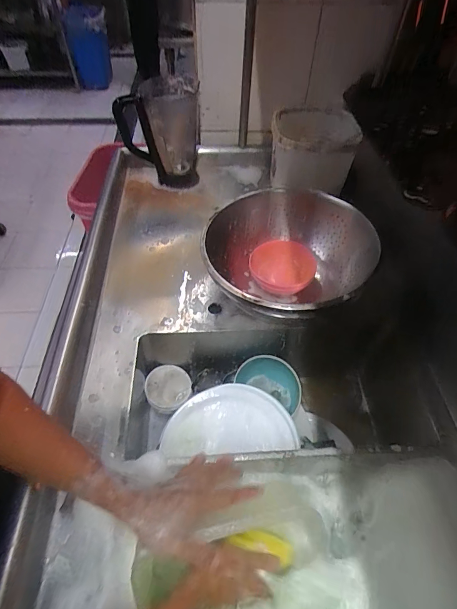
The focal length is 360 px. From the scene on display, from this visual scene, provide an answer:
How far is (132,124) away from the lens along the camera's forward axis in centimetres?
87.5

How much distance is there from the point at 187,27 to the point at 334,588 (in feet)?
6.646

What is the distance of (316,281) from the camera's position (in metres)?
0.778

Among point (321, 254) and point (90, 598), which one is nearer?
point (90, 598)

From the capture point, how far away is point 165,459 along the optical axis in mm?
559

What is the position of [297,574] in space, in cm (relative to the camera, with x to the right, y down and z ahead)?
(8.8, 34.8, 46.6)

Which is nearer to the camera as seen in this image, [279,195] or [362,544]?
[362,544]

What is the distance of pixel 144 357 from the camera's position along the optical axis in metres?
0.794

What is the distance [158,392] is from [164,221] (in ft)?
1.404

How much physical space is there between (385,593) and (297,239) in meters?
0.634

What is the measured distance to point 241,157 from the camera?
1.059 meters

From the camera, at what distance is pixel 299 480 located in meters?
0.605

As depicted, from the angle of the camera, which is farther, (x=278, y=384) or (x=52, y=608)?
(x=278, y=384)

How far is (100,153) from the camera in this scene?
145.5 cm

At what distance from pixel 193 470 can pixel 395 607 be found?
0.322 metres

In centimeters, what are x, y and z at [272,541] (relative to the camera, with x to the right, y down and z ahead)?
(6.2, 33.6, 51.3)

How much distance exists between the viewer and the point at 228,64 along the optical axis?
3.122 feet

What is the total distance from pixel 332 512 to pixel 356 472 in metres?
0.073

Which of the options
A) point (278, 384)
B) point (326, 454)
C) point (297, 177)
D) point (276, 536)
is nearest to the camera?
point (276, 536)

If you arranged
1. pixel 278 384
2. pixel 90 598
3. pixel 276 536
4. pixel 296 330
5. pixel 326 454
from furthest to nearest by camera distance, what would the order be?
pixel 278 384, pixel 296 330, pixel 326 454, pixel 276 536, pixel 90 598

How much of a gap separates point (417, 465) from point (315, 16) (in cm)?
103.6

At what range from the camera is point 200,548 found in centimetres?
43.2

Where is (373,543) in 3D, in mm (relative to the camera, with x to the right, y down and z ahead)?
(214, 352, 534)
